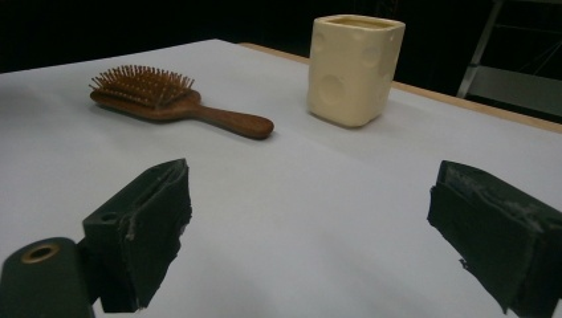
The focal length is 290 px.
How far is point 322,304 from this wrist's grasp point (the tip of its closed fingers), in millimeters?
91

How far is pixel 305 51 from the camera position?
5.065ft

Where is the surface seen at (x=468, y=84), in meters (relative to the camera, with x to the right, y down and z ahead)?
(0.980, -0.388, 1.491)

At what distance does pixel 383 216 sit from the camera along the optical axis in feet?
0.722

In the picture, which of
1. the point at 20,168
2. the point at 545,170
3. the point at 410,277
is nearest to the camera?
the point at 410,277

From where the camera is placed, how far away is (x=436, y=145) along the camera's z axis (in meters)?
0.313

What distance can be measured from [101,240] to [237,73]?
459 mm

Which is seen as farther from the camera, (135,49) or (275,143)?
(135,49)

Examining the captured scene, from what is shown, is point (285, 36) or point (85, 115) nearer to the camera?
point (85, 115)

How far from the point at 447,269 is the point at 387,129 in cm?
19.2

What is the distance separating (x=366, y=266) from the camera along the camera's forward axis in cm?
18.3

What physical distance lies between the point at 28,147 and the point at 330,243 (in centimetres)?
30.3

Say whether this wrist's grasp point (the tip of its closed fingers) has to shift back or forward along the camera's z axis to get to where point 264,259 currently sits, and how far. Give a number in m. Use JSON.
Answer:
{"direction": "forward", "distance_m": 0.073}

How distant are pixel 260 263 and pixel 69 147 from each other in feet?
0.769

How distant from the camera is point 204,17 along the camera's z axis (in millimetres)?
1383

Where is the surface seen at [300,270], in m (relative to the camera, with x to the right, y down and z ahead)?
(0.012, 0.070, 0.179)

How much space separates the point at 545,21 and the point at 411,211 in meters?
1.793

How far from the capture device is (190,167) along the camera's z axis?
0.868 ft

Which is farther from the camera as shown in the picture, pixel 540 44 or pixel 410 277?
pixel 540 44

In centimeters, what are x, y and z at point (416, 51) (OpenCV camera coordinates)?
(79.5, -62.8, 167.0)

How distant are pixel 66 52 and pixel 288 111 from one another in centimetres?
108.9

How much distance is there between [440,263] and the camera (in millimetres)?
186

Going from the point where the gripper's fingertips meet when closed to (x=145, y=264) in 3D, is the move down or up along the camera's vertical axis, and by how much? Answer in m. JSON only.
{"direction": "down", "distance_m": 0.019}

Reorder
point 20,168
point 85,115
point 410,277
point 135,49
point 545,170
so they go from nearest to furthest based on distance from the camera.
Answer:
point 410,277 → point 20,168 → point 545,170 → point 85,115 → point 135,49

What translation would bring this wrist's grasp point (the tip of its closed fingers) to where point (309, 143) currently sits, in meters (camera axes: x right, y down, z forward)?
(0.022, -0.022, 0.194)

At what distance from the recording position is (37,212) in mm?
211

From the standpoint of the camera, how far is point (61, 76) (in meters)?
0.452
